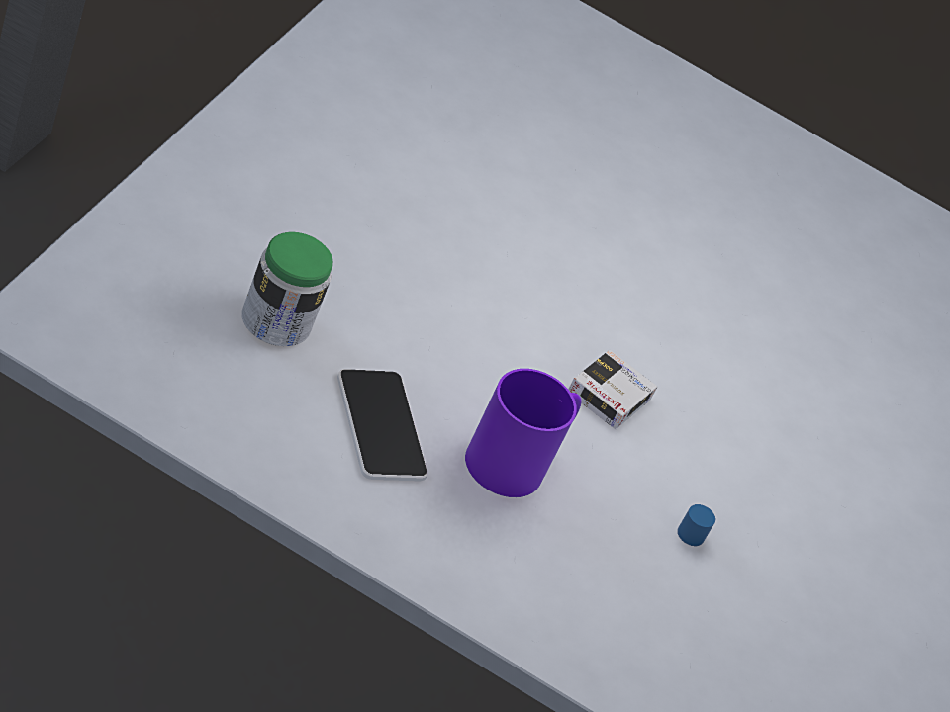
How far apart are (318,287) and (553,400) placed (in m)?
0.284

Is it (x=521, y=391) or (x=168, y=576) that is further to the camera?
(x=168, y=576)

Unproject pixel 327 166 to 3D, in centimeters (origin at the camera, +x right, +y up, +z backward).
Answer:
(-17.9, 23.0, -285.0)

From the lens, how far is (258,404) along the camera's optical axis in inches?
99.92

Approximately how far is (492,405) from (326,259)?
0.808 ft

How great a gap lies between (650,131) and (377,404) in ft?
2.361

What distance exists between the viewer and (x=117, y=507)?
3.584m

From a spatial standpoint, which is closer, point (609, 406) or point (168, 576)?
point (609, 406)

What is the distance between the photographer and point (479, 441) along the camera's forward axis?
2.544m

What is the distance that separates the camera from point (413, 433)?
2570mm

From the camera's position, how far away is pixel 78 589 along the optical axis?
345.3 centimetres

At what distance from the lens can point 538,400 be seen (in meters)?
2.576

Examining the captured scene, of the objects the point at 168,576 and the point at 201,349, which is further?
the point at 168,576

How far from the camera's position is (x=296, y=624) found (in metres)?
3.537

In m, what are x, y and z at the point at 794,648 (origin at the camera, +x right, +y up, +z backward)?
(0.345, -0.316, -2.540)

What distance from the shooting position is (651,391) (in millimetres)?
2717

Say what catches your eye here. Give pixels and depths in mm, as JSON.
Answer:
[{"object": "jar", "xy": [288, 289], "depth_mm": 2544}, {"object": "cylinder", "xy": [696, 525], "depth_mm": 2578}]

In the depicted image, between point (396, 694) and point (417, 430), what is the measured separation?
3.320 ft
